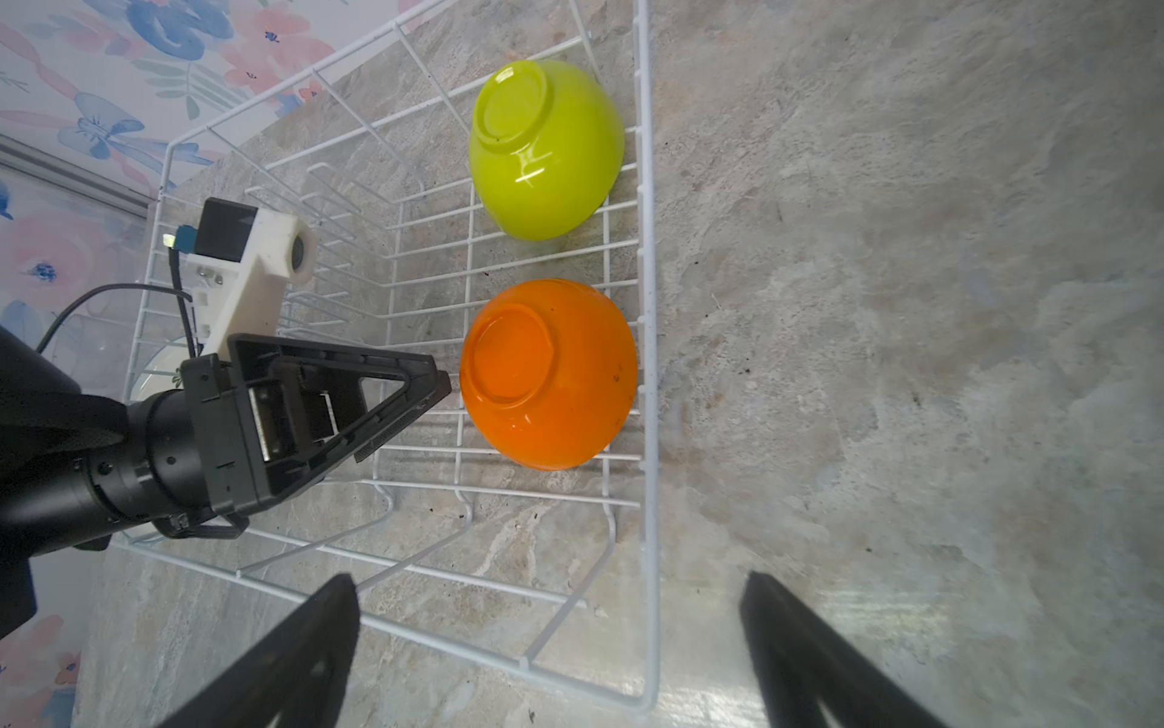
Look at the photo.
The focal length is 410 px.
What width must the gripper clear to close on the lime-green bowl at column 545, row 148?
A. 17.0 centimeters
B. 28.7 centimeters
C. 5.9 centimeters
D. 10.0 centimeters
D.

